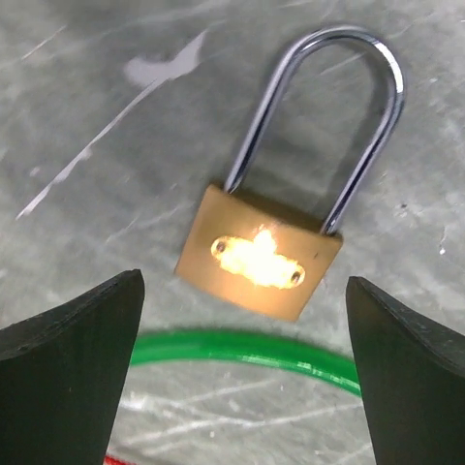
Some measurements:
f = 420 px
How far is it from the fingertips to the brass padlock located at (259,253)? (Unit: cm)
1.8 cm.
